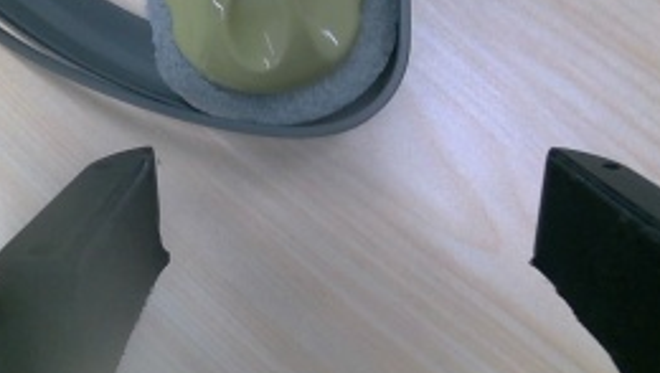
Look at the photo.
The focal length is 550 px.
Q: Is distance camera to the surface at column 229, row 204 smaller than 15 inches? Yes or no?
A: Yes
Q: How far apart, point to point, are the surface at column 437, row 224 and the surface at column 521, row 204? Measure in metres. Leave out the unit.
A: 0.030
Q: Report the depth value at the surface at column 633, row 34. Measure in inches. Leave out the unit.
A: 7.6
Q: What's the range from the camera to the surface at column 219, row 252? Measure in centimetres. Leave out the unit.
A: 20.2
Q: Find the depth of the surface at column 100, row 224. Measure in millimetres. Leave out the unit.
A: 73
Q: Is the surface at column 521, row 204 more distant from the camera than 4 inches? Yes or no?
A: Yes
